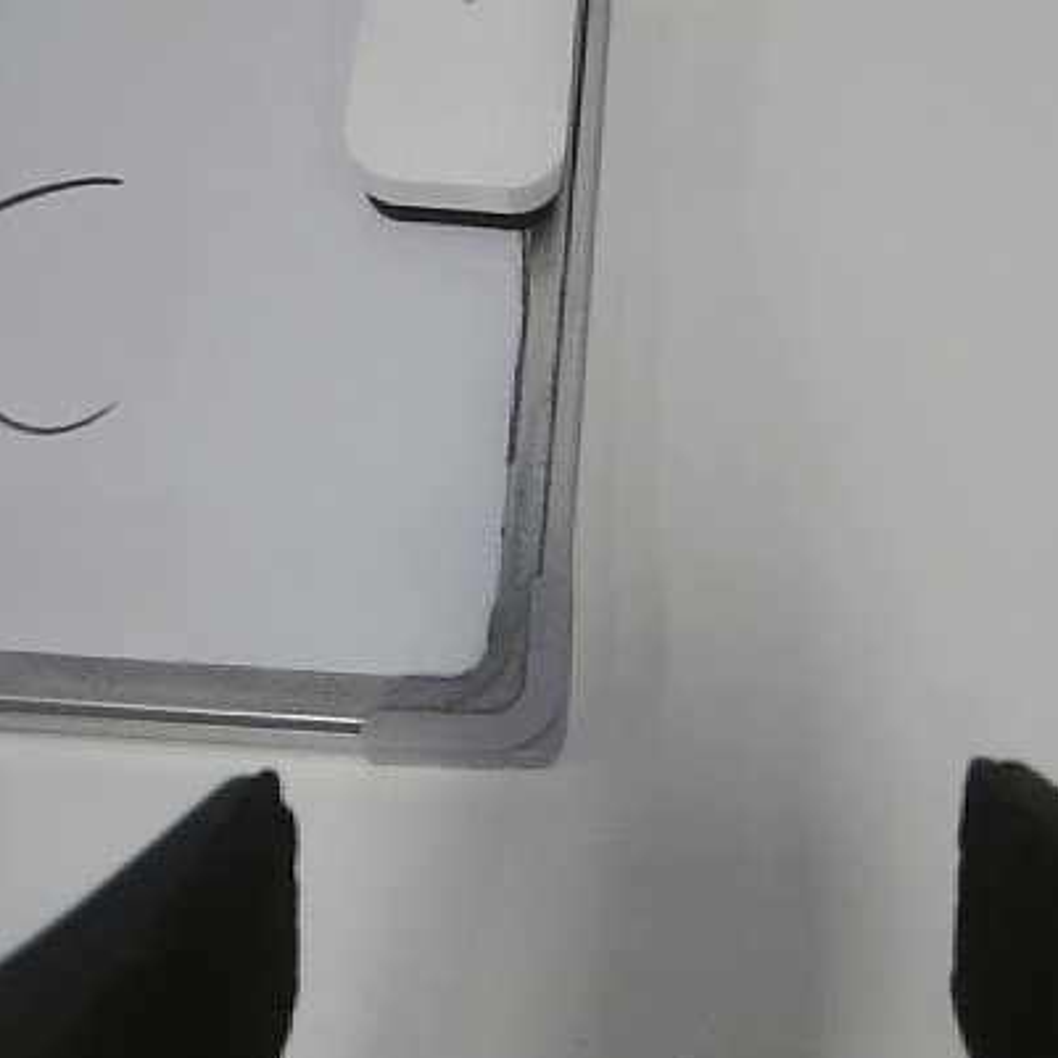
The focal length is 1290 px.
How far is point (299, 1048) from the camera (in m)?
0.296
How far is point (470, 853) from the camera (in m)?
0.316
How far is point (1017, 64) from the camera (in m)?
0.425
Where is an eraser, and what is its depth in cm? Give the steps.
Pixel: (465, 101)
Edge pixels: (344, 108), (571, 108)
Size in pixels = 571 - 344 = 227 px
Physical size: about 6.4 cm
Depth = focal length * physical size / size in pixels = 1290 * 6.4 / 227 = 36.4 cm
